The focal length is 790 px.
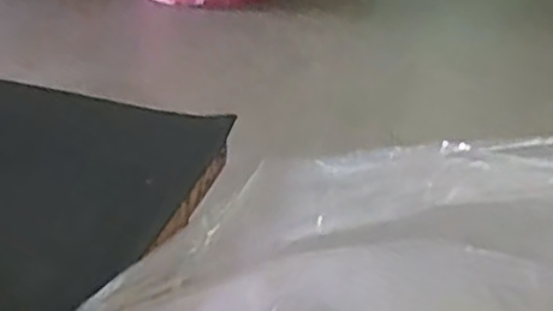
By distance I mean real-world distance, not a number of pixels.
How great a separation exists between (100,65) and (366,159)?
6.013ft

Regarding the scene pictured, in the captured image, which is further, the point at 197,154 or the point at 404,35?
the point at 404,35

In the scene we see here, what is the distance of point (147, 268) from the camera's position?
0.693 meters

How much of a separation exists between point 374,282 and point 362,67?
1058mm

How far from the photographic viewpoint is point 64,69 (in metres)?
2.528

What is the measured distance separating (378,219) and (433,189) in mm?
74

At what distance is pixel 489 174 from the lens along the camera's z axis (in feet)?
2.812

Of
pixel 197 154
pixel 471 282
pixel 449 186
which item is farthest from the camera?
pixel 471 282

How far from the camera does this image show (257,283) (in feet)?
4.112

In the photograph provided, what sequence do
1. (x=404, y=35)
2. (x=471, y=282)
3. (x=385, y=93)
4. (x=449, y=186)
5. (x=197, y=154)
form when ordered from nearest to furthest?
(x=197, y=154), (x=449, y=186), (x=471, y=282), (x=385, y=93), (x=404, y=35)

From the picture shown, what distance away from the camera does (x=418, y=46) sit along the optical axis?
2485 mm

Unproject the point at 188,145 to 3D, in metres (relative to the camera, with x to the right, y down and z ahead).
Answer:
(-0.089, -0.010, 0.796)

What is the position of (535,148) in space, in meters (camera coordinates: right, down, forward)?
(0.266, -0.007, 0.834)

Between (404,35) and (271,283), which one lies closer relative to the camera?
(271,283)

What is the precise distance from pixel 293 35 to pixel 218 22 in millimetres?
287

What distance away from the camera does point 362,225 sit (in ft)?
3.043

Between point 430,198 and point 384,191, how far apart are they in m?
0.053

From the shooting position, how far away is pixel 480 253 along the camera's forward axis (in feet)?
3.493

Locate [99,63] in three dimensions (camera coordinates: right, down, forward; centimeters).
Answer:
(-57.7, -30.1, 255.9)

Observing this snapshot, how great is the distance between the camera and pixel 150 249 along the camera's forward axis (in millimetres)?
729

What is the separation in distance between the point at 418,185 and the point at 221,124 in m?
0.230

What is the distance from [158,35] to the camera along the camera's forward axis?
2698 mm

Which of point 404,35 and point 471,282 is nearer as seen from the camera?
point 471,282
